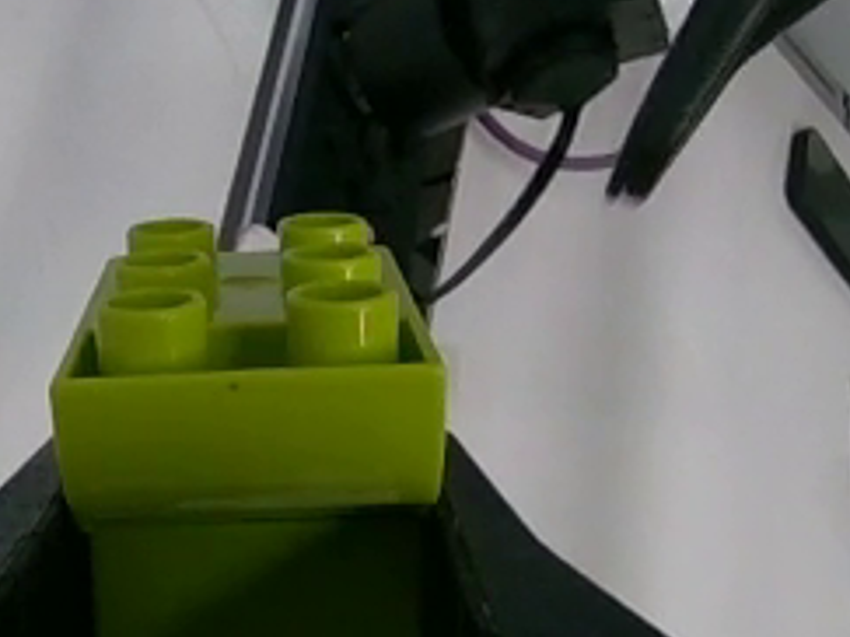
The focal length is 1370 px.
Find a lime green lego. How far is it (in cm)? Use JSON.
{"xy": [250, 404], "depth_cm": 11.0}
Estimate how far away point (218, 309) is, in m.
0.12
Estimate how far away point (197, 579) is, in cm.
11.8
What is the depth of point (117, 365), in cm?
11.2
